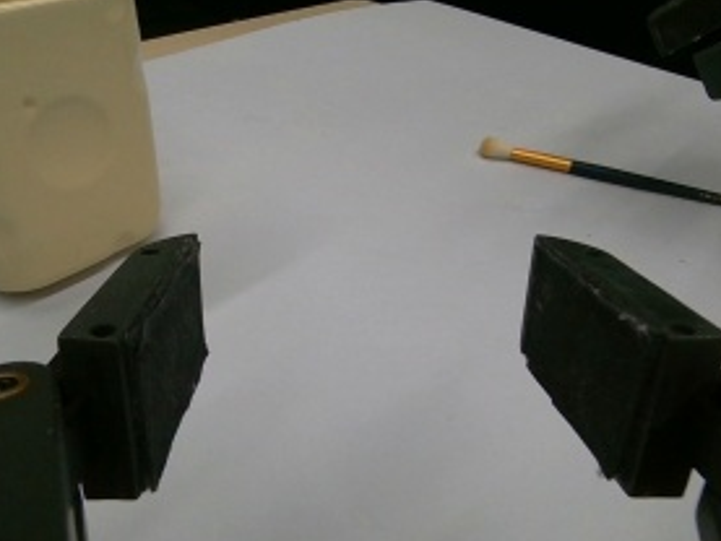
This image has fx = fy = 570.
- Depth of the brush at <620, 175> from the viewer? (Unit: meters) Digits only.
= 0.338
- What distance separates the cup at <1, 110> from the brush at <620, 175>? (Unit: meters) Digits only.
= 0.313
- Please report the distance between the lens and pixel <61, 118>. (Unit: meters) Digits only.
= 0.189
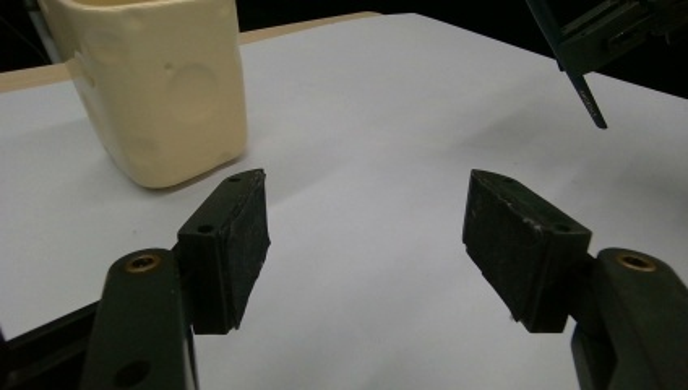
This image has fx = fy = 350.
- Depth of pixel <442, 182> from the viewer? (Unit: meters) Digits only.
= 0.260
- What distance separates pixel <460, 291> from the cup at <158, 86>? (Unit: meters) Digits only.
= 0.192
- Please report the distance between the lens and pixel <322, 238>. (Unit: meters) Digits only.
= 0.210
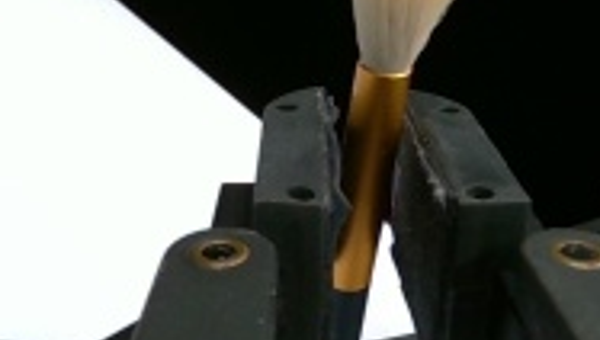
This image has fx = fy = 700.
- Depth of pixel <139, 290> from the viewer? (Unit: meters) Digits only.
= 0.317
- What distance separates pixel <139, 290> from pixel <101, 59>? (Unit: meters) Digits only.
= 0.206
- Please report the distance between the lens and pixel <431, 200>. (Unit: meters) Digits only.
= 0.085
